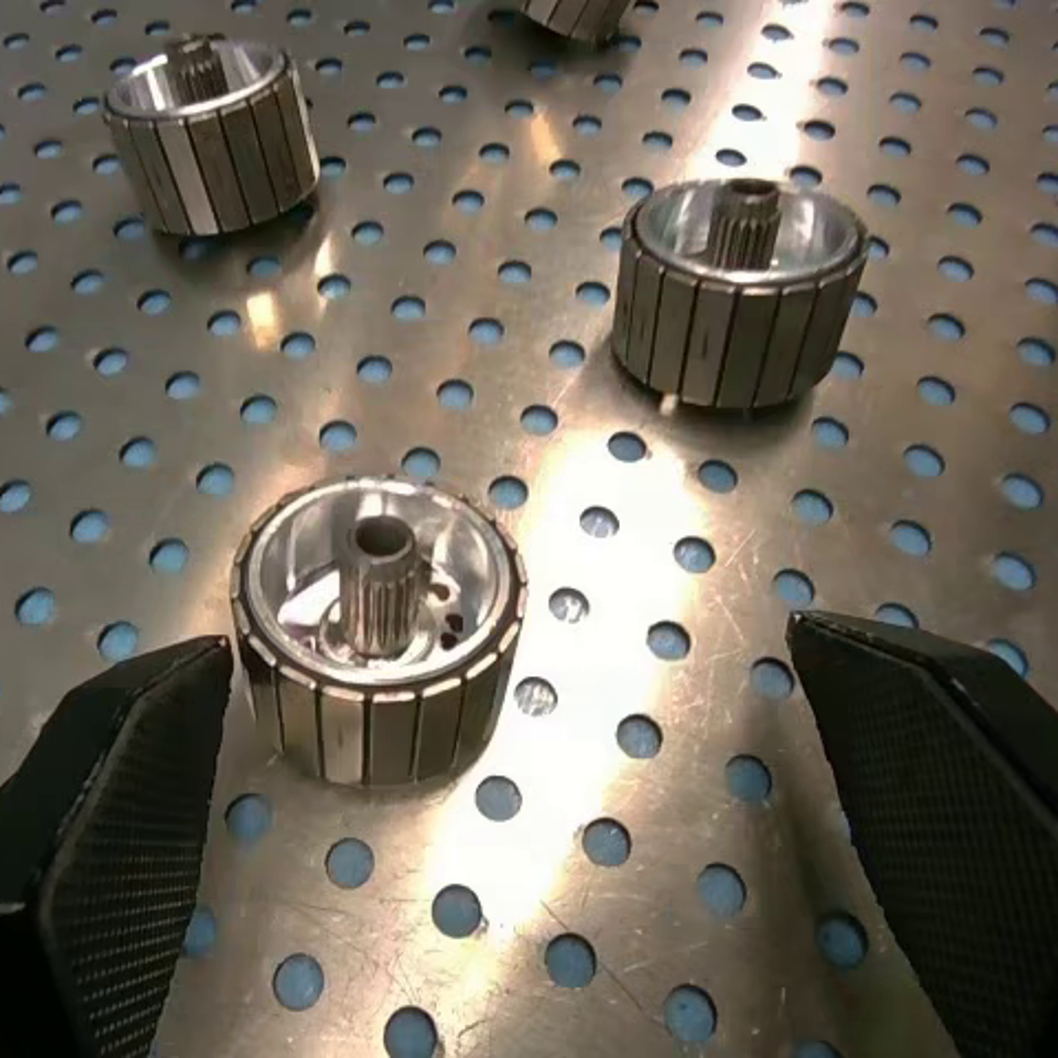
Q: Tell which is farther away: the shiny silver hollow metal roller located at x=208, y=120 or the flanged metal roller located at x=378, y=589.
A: The shiny silver hollow metal roller lies farther out.
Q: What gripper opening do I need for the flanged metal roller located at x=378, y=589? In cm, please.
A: About 3.3 cm, judging by the image.
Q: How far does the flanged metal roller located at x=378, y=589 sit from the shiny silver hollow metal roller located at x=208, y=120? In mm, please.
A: About 102 mm apart.
